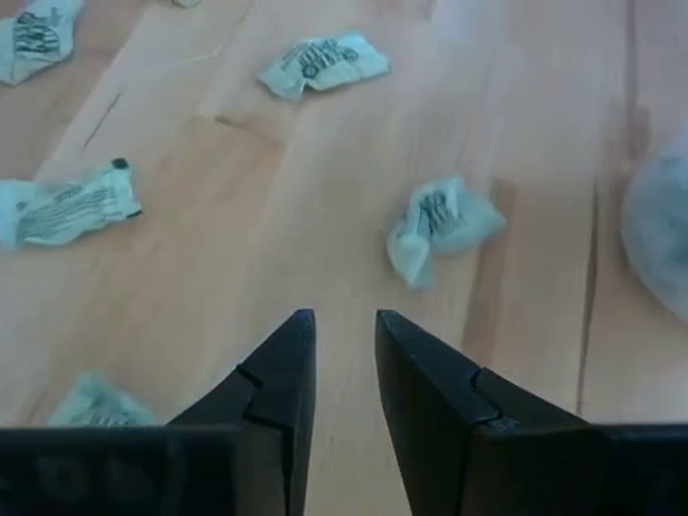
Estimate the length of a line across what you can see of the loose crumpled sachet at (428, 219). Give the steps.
Physical size ≈ 2.8 cm
Endpoints: (411, 197), (456, 253)
Size in pixels = √((456 − 411)² + (253 − 197)²) = 72 px
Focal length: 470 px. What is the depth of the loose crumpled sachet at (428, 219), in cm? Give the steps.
Depth = focal length × physical size ÷ size in pixels = 470 × 2.8 ÷ 72 = 18.3 cm
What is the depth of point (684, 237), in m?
0.154
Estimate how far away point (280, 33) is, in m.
0.222
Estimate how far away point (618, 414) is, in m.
0.162
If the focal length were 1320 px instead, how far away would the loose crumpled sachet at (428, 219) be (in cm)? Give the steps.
Depth = focal length × physical size ÷ size in pixels = 1320 × 2.8 ÷ 72 = 51.3 cm
